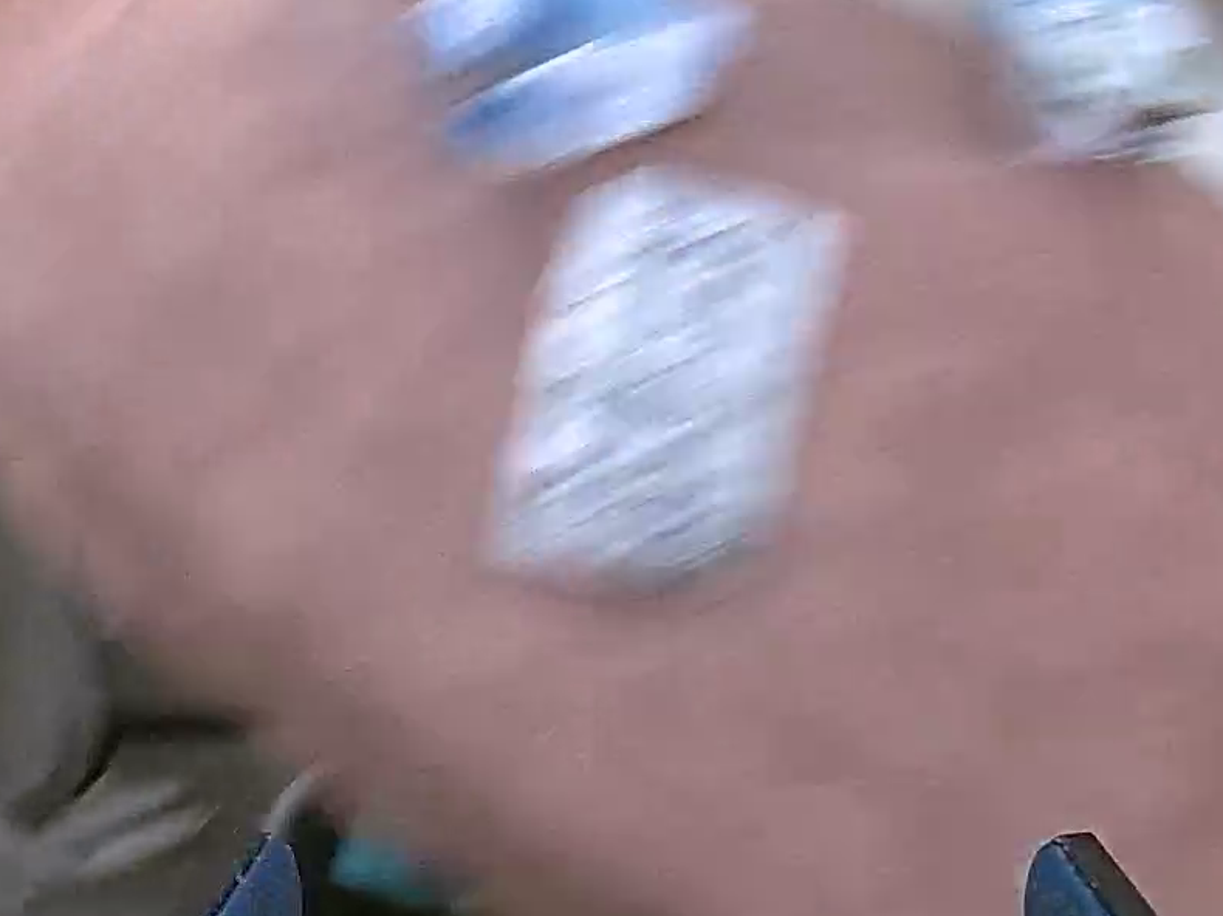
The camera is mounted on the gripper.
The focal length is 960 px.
Let's figure out how wide the white printed wrapper located at x=671, y=353 is.
=> 3.2 in
What's the depth of the white printed wrapper located at x=671, y=353 in this frame?
=> 10.4 in
